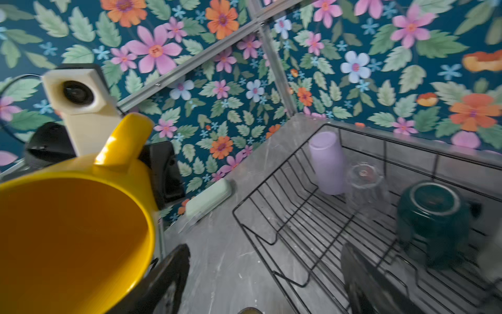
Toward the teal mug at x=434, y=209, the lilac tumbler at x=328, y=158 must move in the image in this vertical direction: down.
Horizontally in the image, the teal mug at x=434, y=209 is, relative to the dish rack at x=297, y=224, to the right.
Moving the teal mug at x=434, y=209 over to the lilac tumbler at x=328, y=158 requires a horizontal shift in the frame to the left.
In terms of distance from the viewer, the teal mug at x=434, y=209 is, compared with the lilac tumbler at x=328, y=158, closer.
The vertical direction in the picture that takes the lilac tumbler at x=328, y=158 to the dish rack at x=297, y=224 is down.
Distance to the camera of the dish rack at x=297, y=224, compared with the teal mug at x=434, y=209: farther.
